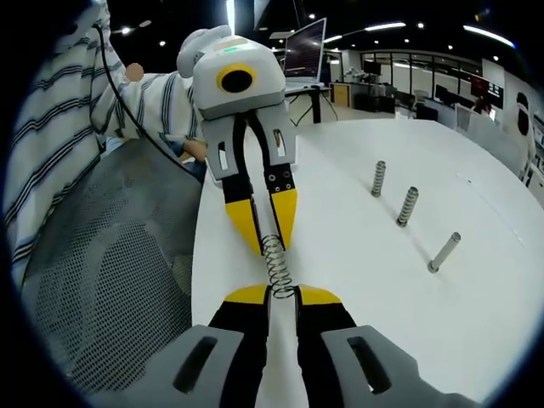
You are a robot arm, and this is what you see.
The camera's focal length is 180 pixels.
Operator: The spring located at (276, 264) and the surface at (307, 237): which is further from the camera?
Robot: The surface at (307, 237)
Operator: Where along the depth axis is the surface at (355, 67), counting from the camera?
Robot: 3.964 m
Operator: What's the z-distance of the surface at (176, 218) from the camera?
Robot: 0.262 m
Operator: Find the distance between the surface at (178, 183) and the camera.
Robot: 0.301 m
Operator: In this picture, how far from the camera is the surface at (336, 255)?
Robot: 0.190 m
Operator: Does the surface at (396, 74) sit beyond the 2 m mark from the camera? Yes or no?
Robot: Yes
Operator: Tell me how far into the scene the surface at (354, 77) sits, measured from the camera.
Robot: 3.816 m
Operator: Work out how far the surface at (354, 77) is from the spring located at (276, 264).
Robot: 5.673 m
